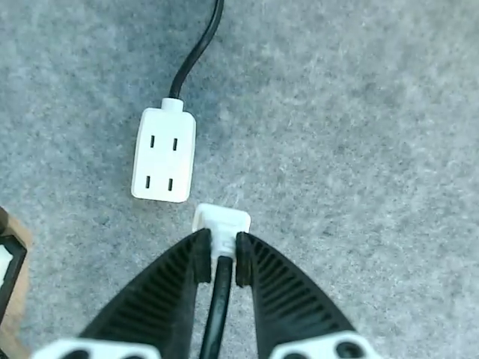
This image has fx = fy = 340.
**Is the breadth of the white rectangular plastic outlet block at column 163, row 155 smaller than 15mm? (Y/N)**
N

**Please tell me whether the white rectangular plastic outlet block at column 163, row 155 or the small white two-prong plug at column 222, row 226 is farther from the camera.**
The white rectangular plastic outlet block

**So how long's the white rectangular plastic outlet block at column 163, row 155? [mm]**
57mm

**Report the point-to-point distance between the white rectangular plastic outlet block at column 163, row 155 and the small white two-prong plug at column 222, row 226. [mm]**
67mm

